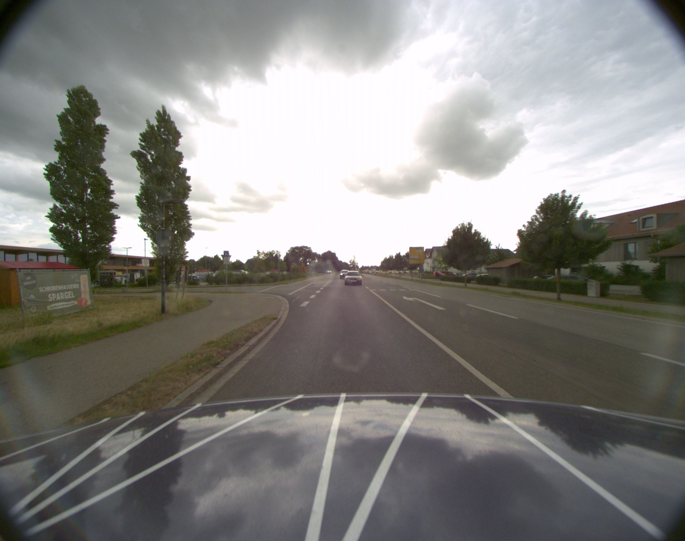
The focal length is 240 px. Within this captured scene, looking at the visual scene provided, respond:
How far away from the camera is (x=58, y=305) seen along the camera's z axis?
9.32 m

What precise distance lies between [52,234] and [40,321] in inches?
705

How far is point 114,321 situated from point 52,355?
14.0ft

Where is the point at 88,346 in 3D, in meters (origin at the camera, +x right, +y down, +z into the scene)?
(-5.91, 1.71, 5.57)

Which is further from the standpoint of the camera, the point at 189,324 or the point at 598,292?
the point at 598,292

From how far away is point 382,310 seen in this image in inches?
369

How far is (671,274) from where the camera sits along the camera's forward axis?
14868mm

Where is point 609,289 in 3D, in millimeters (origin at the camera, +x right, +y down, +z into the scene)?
(24079, 1464, 21827)

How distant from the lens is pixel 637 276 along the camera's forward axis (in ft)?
88.4

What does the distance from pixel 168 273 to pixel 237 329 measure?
17053mm

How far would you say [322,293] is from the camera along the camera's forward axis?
17241 mm

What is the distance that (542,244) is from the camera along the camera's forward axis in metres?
14.4

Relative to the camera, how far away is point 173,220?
19.4 m

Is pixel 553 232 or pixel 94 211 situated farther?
pixel 94 211

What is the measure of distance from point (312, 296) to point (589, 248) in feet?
53.5

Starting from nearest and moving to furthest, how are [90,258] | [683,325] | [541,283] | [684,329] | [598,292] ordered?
[684,329] < [683,325] < [598,292] < [90,258] < [541,283]

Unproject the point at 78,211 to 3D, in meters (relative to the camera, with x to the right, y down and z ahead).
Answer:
(-21.45, -4.99, 19.48)

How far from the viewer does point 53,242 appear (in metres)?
19.2

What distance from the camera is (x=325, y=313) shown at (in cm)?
930

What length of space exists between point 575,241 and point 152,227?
2809 cm

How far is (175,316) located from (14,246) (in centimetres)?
7814

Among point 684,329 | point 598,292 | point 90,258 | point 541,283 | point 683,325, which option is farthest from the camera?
point 541,283

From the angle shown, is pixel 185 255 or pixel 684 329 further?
pixel 185 255
